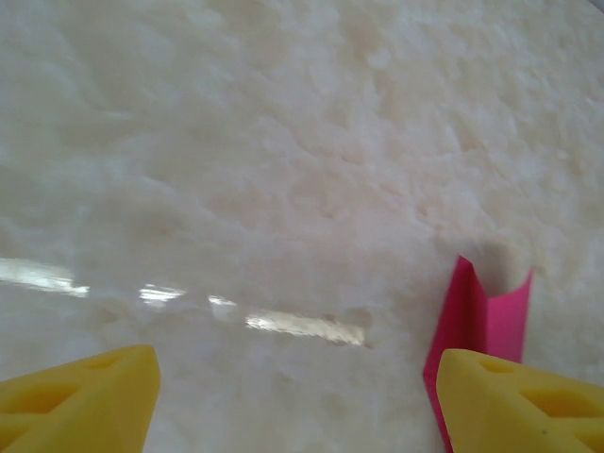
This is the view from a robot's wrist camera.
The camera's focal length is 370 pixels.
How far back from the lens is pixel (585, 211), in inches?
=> Estimated at 15.3 in.
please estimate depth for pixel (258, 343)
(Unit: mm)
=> Roughly 222 mm.
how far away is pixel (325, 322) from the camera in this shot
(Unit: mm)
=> Approximately 243 mm.
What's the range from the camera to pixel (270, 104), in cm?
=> 24.1 cm.
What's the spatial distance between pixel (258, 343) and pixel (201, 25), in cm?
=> approx 19.7 cm
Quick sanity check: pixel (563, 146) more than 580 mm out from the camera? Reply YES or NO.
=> NO
